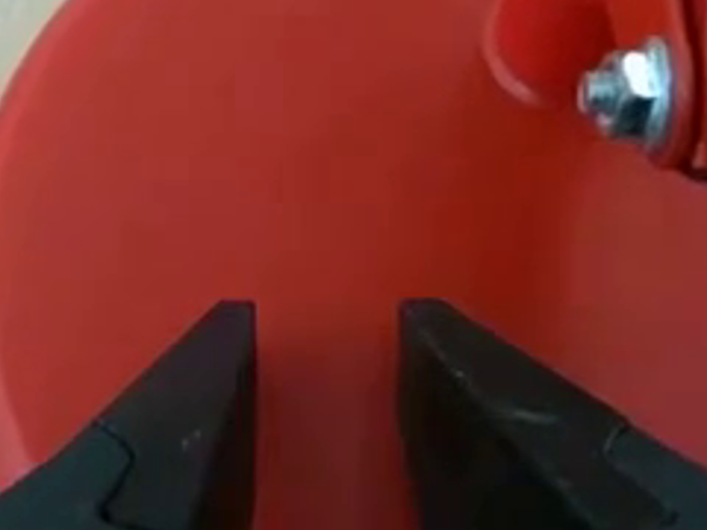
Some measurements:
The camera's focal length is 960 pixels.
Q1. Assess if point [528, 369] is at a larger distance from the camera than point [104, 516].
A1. yep

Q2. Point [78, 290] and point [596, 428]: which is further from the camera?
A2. point [78, 290]

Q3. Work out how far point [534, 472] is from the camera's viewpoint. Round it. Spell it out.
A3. seven centimetres

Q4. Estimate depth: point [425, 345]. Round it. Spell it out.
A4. nine centimetres

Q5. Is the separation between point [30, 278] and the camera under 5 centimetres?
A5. nope

